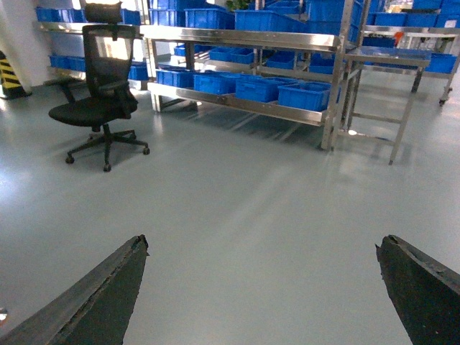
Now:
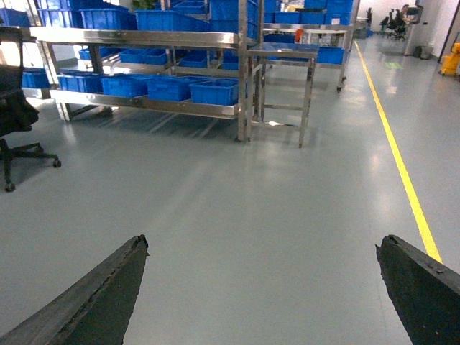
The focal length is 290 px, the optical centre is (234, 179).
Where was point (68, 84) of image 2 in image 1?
[164, 78]
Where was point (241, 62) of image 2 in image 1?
[336, 67]
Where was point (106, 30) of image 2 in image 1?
[205, 29]
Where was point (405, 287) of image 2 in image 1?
on the gripper
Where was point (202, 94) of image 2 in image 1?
[290, 97]
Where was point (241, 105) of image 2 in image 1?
[329, 112]
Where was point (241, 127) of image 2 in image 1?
[326, 135]
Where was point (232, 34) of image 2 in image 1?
[332, 37]
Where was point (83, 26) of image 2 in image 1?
[185, 25]
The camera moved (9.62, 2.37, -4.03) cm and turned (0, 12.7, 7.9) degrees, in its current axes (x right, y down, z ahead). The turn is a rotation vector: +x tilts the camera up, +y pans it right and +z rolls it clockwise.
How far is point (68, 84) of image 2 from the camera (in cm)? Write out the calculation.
Same point in image 1: (164, 78)
Lens distortion: small
Corrected for the turn = (164, 78) rotated by (0, -12.7, -7.9) degrees = (76, 85)
Disparity in x = 76 - 68 = 8 px, too small to triangulate
Depth by eye: about 269.8 cm
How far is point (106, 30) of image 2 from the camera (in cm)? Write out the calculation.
Same point in image 1: (205, 29)
Lens distortion: small
Corrected for the turn = (205, 29) rotated by (0, -12.7, -7.9) degrees = (116, 31)
Disparity in x = 116 - 106 = 10 px
Pixels from centre = 116 - 234 = -118 px
Depth = (focal length * move right - pixels from centre * move ahead) / disparity = (290 * 9.62 - (-118) * (-4.03)) / 10 = (2789.8 - 475.54) / 10 = 2314.26 / 10 = 231.4 cm
